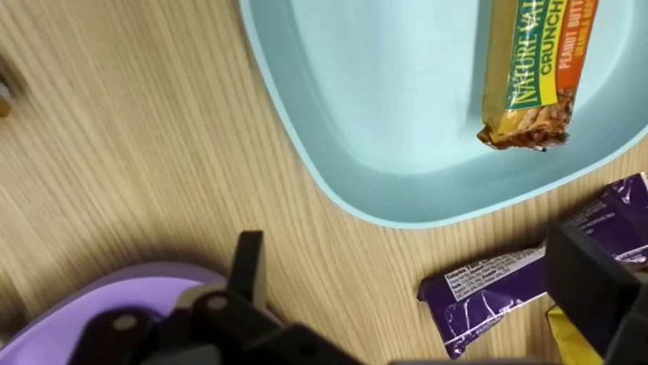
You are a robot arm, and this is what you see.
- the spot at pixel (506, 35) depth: 22 cm
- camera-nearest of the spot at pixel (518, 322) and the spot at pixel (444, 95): The spot at pixel (444, 95)
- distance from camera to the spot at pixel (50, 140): 24 cm
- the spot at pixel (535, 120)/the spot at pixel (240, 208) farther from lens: The spot at pixel (240, 208)
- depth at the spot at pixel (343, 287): 31 cm
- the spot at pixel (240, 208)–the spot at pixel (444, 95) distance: 12 cm
